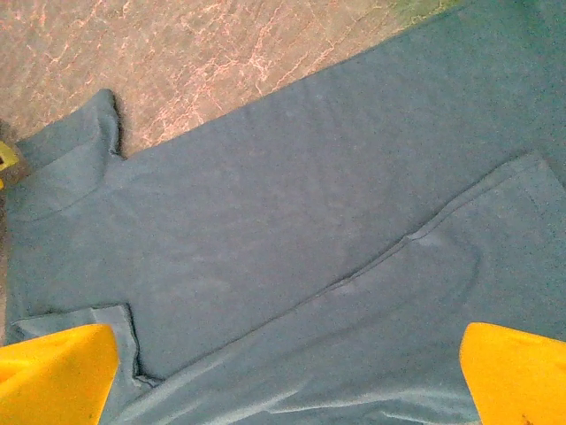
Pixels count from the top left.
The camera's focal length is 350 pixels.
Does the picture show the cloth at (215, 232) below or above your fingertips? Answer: Above.
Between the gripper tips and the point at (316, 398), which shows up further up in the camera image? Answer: The gripper tips.
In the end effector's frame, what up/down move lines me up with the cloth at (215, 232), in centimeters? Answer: 9.5 centimeters down.
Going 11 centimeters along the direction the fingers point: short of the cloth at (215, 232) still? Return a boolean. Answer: True
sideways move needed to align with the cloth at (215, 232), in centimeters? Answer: 7.0 centimeters left.
